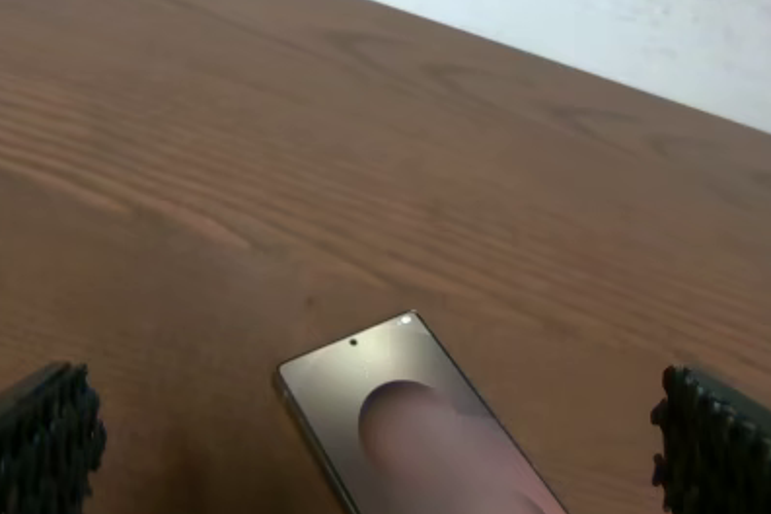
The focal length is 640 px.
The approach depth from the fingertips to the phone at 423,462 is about 0.103 m.
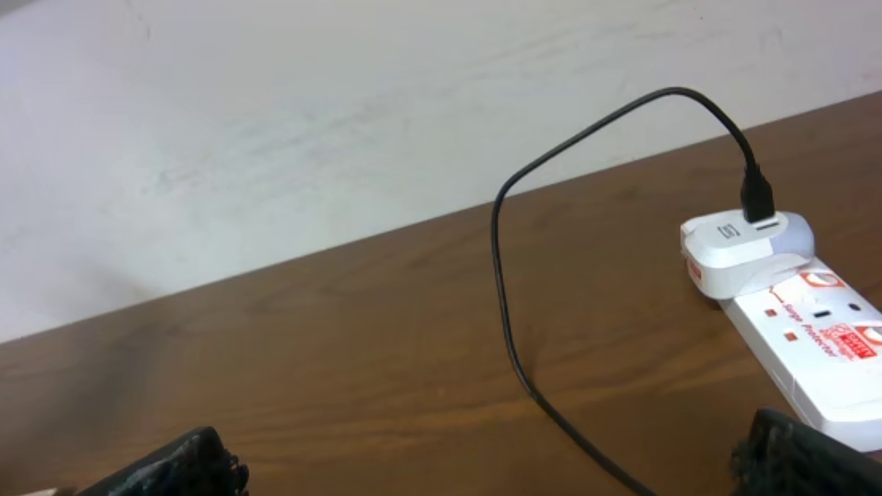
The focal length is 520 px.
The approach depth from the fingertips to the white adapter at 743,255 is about 0.209 m.
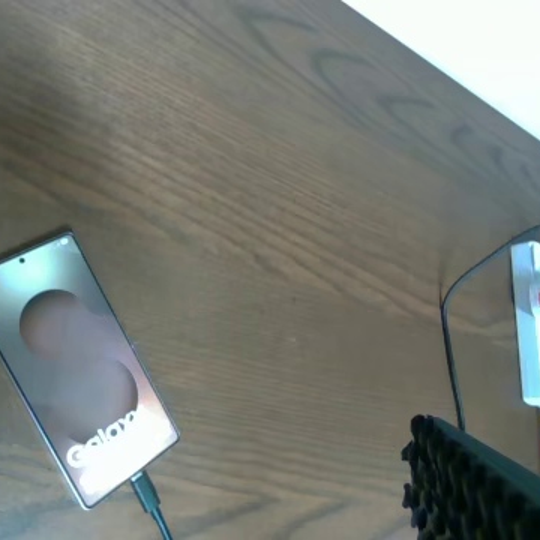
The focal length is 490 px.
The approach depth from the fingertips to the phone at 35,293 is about 0.198 m.
